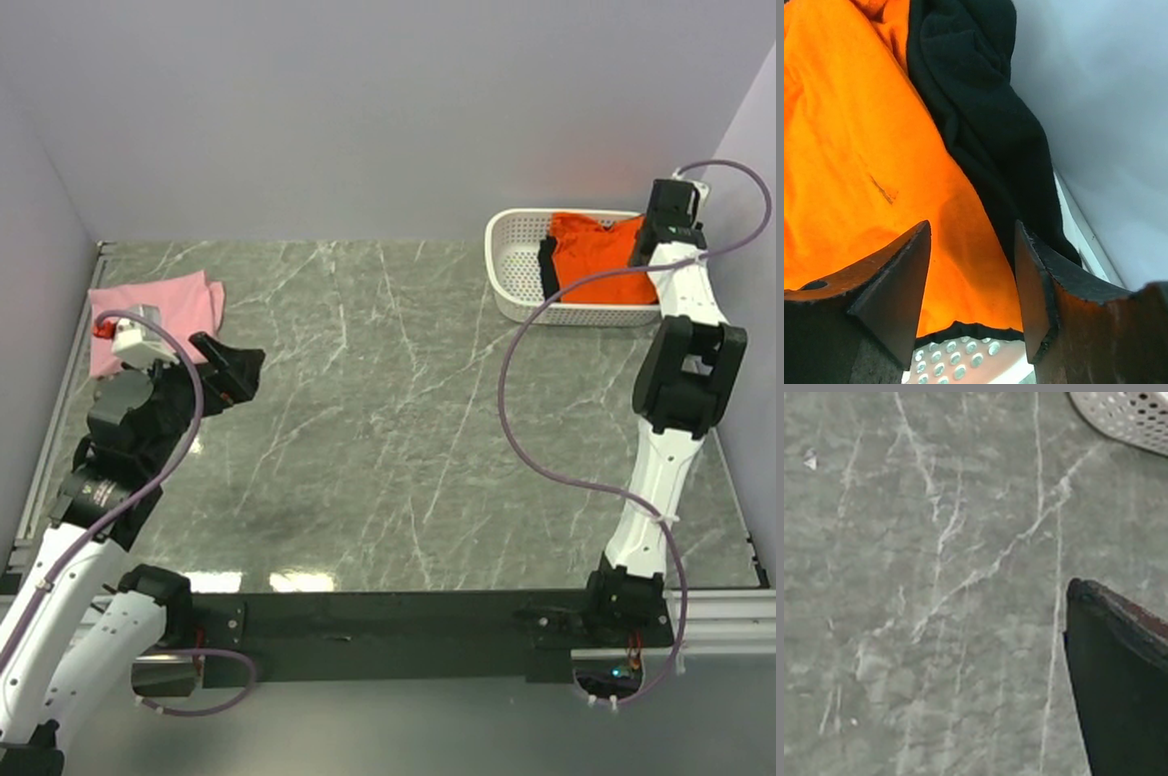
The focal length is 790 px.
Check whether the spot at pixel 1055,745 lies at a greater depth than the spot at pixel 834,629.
yes
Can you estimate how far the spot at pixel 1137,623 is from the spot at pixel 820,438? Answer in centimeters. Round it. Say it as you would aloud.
forty centimetres
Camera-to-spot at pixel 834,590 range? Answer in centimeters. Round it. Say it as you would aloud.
forty-six centimetres
